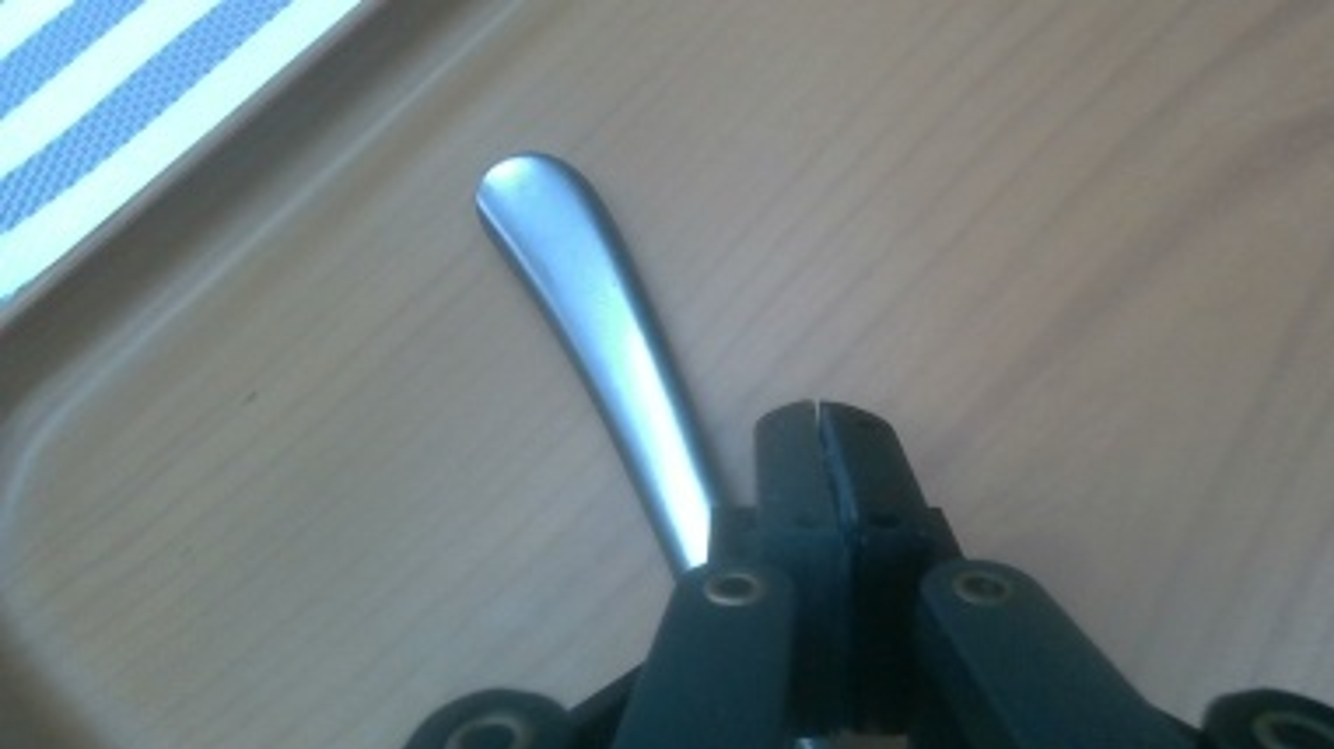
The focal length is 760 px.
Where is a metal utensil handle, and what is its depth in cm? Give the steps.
Position in the image: (579, 278)
Opposite edges: (582, 374), (659, 331)
Size in pixels = √((659 − 582)² + (374 − 331)²) = 88 px
Actual size ≈ 1.4 cm
Distance = focal length × actual size ÷ size in pixels = 760 × 1.4 ÷ 88 = 12.1 cm
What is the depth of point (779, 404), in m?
0.12
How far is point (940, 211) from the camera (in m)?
0.13
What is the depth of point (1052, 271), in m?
0.12
